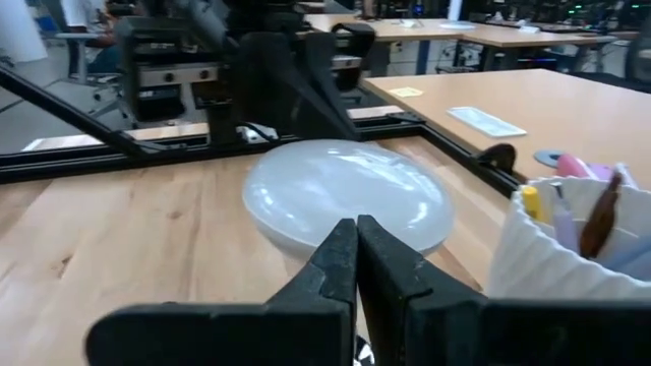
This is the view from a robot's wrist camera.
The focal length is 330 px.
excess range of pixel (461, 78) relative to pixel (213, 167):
529 millimetres
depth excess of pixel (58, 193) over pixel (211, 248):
93 millimetres
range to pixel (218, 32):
187 millimetres
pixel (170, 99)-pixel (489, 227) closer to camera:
pixel (170, 99)
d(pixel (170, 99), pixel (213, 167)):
336 millimetres
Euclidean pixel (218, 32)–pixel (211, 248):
241 millimetres
